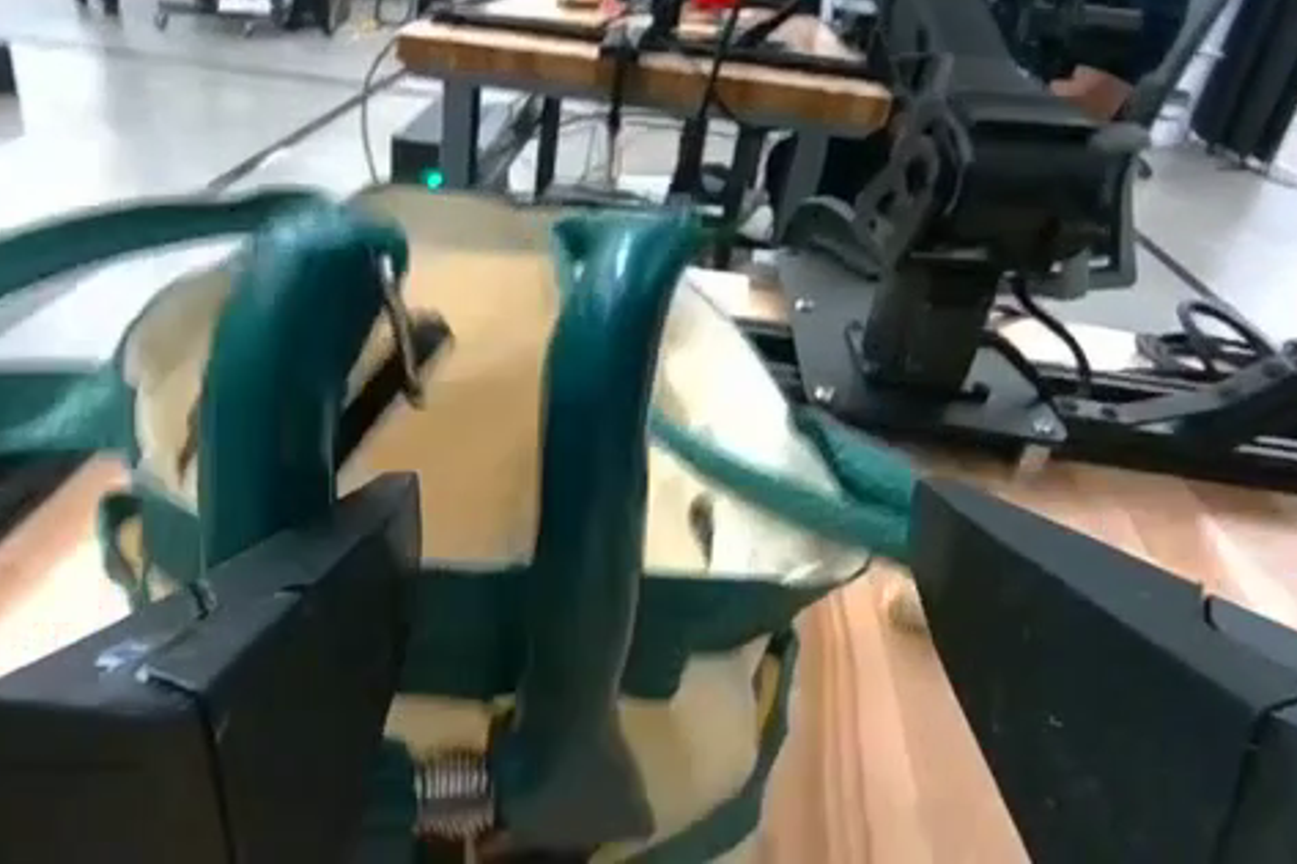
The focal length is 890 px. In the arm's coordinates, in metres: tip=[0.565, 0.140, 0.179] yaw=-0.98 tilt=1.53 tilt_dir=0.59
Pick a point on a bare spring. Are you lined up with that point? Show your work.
Bare spring: at (448, 796)
Where the gripper would land, going straight down: (669, 532)
Error right in the image ≈ -0.026 m
Error up in the image ≈ -0.002 m
Image right, in the arm's axes = (cos(yaw), sin(yaw)) = (cos(-0.98), sin(-0.98)) = (0.557, -0.830)
Image up, in the arm's axes = (-sin(yaw), cos(yaw)) = (0.830, 0.557)
Move = error right × image right + error up × image up = -0.026 × (0.557, -0.830) + (-0.002) × (0.830, 0.557) = (-0.016, 0.020) m
New position = tip + move = (0.565, 0.140) + (-0.016, 0.020) = (0.549, 0.160) m
Distance to move = √((-0.016)² + 0.020²) = 0.026 m
Lined up (within 0.02 m)? 0.026 ≥ 0.02, so no
